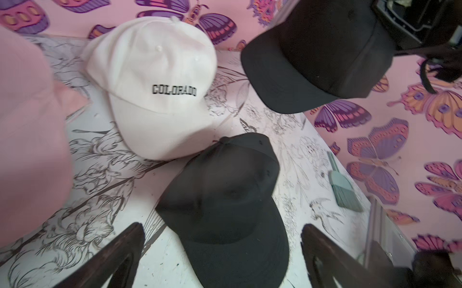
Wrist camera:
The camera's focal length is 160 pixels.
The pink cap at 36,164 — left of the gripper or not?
yes
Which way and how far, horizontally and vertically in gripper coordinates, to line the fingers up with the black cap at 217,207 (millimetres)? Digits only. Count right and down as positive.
(-7, 65)
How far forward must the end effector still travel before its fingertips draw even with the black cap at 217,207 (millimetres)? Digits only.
75
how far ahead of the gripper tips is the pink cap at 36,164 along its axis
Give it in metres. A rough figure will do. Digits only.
0.08
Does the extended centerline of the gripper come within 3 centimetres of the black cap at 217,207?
no
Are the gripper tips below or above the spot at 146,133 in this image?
below
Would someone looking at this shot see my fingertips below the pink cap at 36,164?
yes
